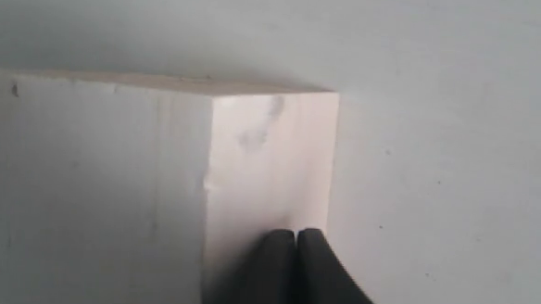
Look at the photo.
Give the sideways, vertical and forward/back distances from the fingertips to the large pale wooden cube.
Go 1.6 inches to the left, 0.6 inches up and 0.4 inches back.
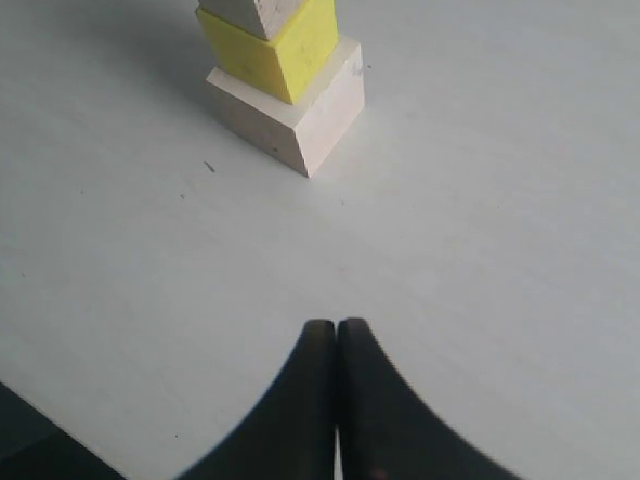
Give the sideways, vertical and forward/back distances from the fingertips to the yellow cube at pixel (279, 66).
Go 1.1 inches to the left, 1.7 inches up and 9.0 inches forward.
